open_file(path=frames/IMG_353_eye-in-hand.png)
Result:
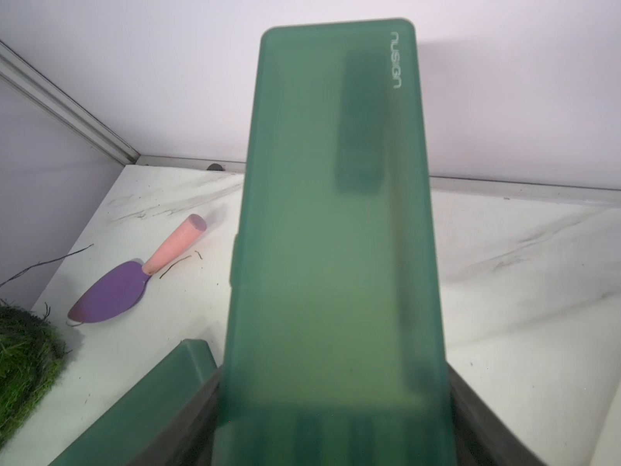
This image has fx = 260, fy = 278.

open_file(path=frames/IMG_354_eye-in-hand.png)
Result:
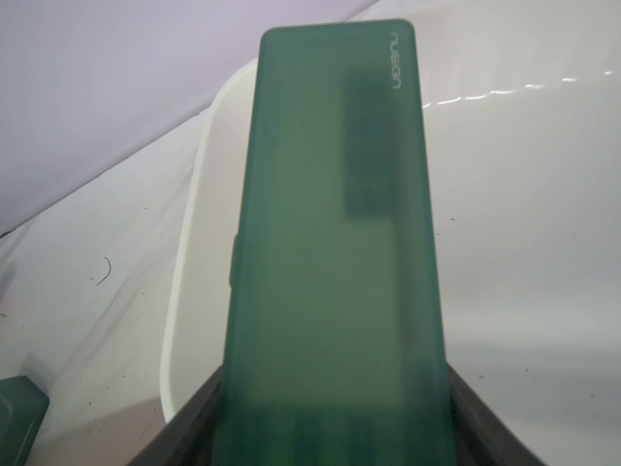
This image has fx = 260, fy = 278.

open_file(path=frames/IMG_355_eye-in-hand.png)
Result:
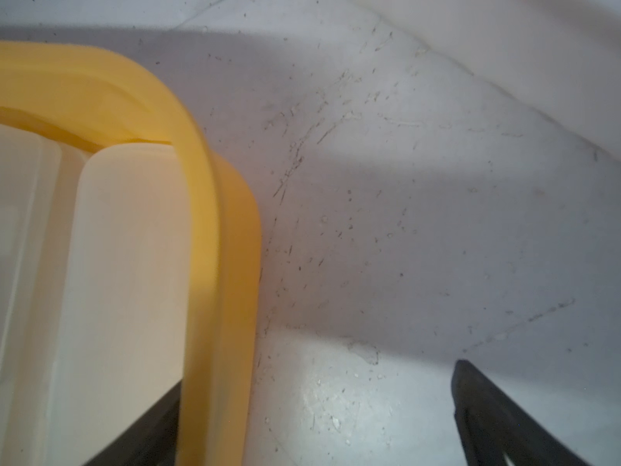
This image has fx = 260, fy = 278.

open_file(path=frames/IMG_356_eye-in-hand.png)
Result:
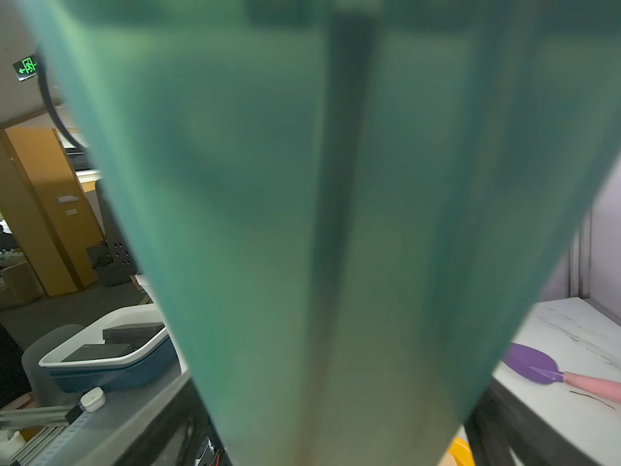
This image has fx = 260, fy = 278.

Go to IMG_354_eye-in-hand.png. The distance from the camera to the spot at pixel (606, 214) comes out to 0.145 meters.
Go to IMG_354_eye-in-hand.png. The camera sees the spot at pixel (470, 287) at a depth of 0.167 meters.
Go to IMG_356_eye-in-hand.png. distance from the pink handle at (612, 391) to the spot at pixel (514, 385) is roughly 0.120 meters
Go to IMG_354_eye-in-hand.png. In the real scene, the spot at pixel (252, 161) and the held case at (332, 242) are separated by 0.044 meters, point to point.
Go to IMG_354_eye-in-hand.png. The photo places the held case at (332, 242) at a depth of 0.090 meters.
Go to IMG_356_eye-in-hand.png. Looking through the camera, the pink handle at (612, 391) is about 0.351 meters away.
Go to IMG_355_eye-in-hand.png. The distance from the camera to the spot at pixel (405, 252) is 0.128 meters.
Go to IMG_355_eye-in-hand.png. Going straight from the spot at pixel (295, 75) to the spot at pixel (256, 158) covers 0.047 meters.
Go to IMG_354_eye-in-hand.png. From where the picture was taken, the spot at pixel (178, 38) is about 0.284 meters away.
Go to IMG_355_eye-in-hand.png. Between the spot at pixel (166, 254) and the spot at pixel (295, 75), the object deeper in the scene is the spot at pixel (295, 75).
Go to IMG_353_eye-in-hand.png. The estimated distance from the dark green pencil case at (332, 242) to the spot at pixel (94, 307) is 0.410 meters.
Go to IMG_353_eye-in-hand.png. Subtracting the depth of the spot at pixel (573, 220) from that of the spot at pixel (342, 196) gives -0.126 meters.
